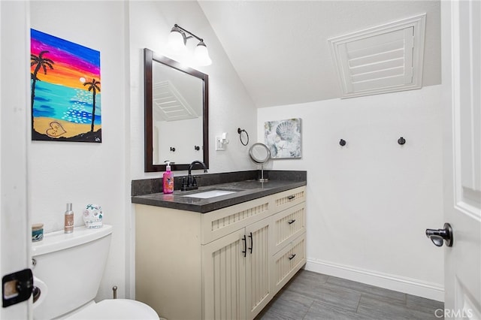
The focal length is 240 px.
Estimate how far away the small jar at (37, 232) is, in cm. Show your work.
Endpoints: (37, 223), (37, 241)
True span ≈ 7.9 cm
Span in pixels = 241 - 223 = 18 px
Depth = focal length · true span / span in pixels = 240 · 7.9 / 18 = 105.3 cm
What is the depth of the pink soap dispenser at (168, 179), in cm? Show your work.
Endpoints: (168, 160), (168, 194)
True span ≈ 22.8 cm
Span in pixels = 194 - 160 = 34 px
Depth = focal length · true span / span in pixels = 240 · 22.8 / 34 = 160.9 cm
